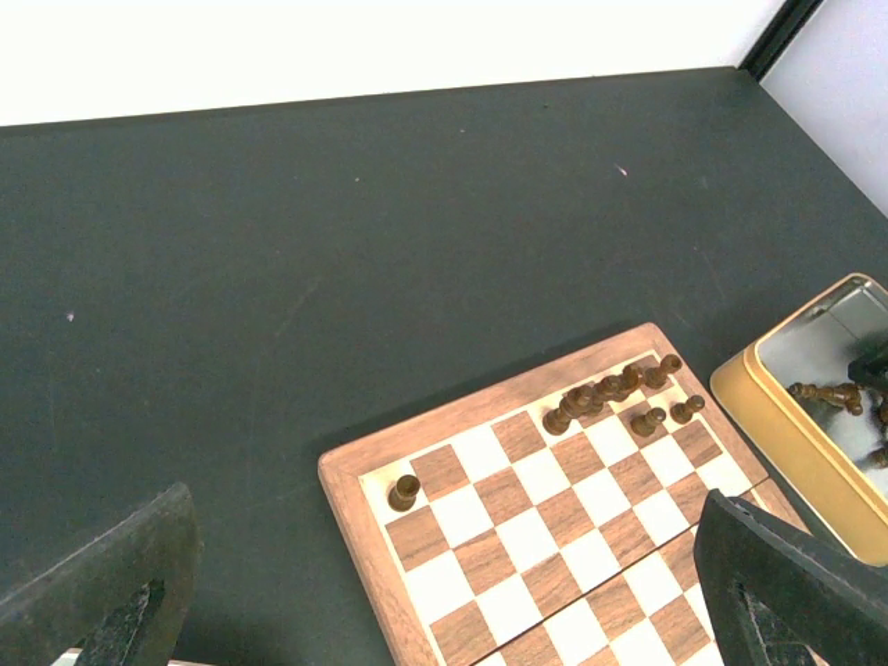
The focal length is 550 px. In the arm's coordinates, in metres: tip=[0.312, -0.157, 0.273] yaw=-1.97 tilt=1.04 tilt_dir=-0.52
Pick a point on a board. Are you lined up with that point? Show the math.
Board: pixel (541, 551)
Going straight down, the gripper lands at: (357, 635)
Gap right in the image: about 0.107 m
Gap up in the image: about 0.047 m
Image right, in the arm's axes = (cos(yaw), sin(yaw)) = (cos(-1.97), sin(-1.97)) = (-0.389, -0.921)
Image up, in the arm's axes = (-sin(yaw), cos(yaw)) = (0.921, -0.389)
Move = gap right * image right + gap up * image up = 0.107 * (-0.389, -0.921) + 0.047 * (0.921, -0.389) = (0.002, -0.117) m
Target = tip + move = (0.312, -0.157) + (0.002, -0.117) = (0.314, -0.274) m
Length of the move = sqrt(0.002^2 + (-0.117)^2) = 0.117 m
Lined up (within 0.02 m)? 0.117 >= 0.02, so no
